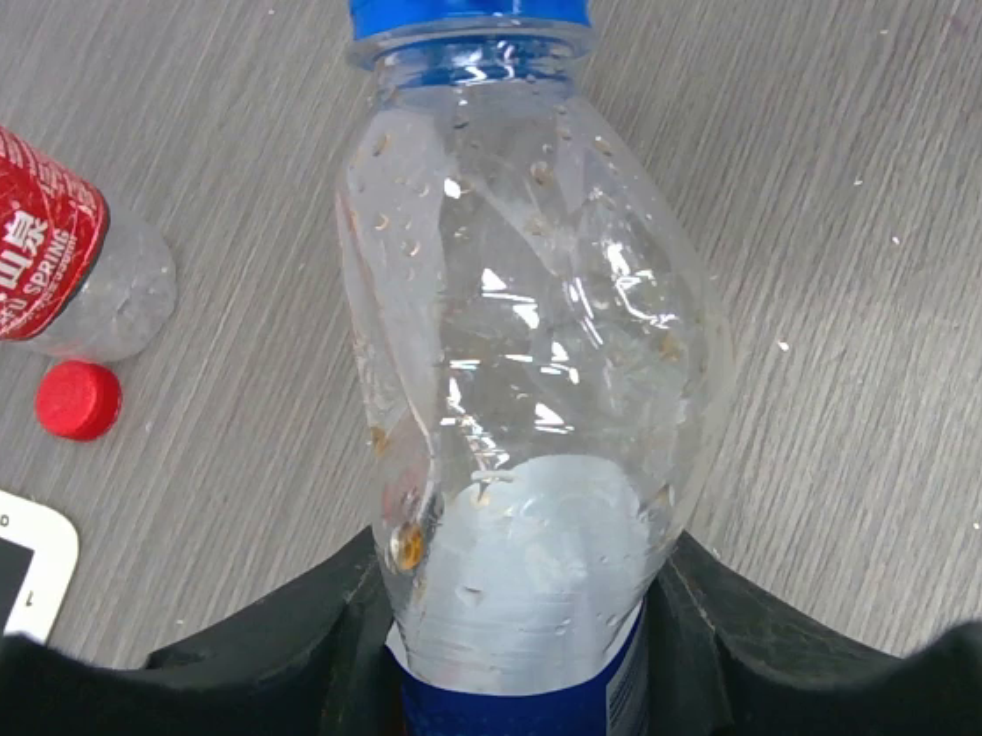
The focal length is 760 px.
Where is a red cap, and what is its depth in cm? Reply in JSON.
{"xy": [76, 403], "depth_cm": 29.3}
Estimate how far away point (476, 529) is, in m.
0.082
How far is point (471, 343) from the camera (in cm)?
7.9
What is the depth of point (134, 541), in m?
0.289
